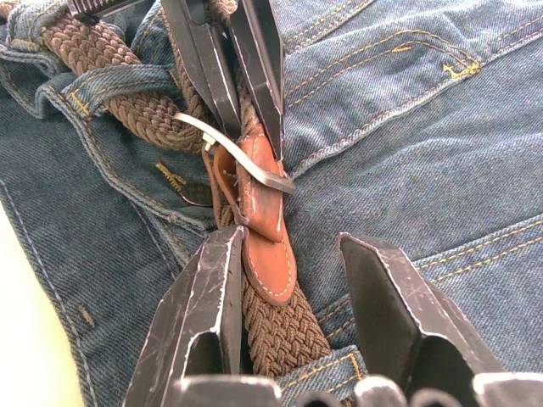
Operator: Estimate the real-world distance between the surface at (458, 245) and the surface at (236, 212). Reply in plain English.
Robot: Just about 93 millimeters.
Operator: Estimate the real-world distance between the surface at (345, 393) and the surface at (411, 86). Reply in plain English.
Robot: Just about 135 millimeters.
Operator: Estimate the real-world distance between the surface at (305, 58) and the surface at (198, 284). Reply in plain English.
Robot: Just about 132 millimeters.
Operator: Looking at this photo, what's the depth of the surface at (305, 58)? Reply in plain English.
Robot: Approximately 162 millimeters.
